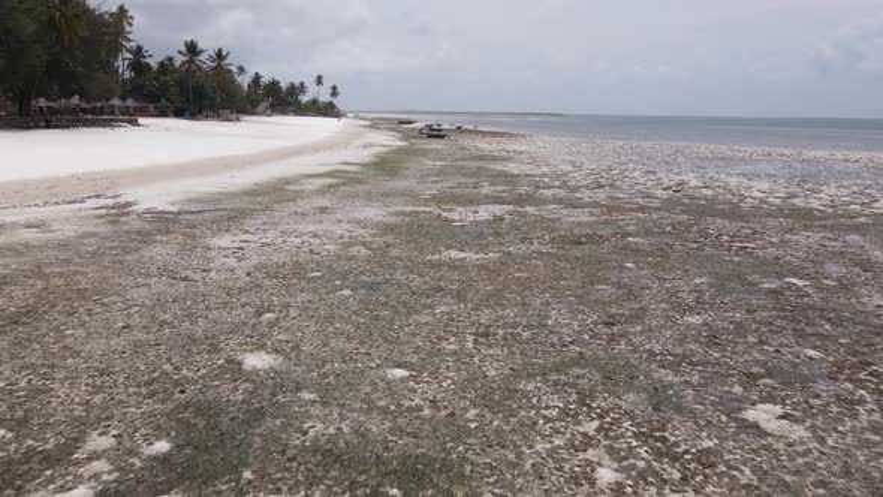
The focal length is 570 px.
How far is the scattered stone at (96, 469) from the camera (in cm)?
374.0
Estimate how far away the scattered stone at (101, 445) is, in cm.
400.8
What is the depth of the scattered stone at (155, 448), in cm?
398.2
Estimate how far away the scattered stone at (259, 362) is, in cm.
543.4
